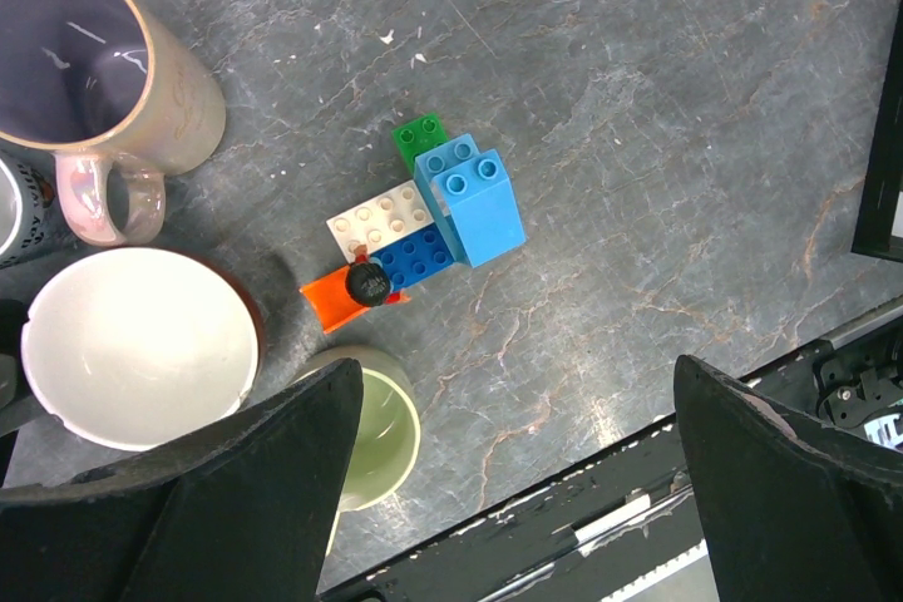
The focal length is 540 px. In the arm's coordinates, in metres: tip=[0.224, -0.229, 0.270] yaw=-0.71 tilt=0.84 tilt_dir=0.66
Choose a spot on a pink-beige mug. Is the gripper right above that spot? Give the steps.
Pink-beige mug: at (102, 94)
Going straight down, the gripper lands at: (440, 307)
Gap right in the picture: about -0.209 m
Gap up in the picture: about 0.138 m
Picture right, in the arm's axes = (cos(yaw), sin(yaw)) = (cos(-0.71), sin(-0.71)) = (0.758, -0.652)
Picture up, in the arm's axes = (-sin(yaw), cos(yaw)) = (0.652, 0.758)
Move = gap right * picture right + gap up * picture up = -0.209 * (0.758, -0.652) + 0.138 * (0.652, 0.758) = (-0.068, 0.241) m
Target = tip + move = (0.224, -0.229) + (-0.068, 0.241) = (0.156, 0.012) m
Distance to move = sqrt((-0.068)^2 + 0.241^2) = 0.250 m
Lined up (within 0.02 m)? 0.250 >= 0.02, so no
